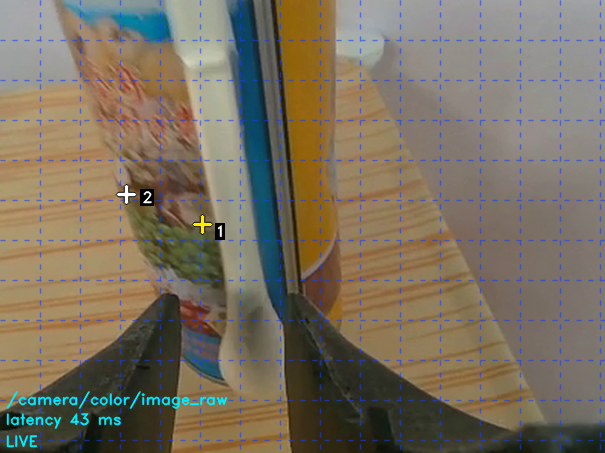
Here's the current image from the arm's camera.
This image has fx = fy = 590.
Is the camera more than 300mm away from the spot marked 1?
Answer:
nope
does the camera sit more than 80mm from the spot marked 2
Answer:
yep
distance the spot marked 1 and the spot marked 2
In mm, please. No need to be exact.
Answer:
23
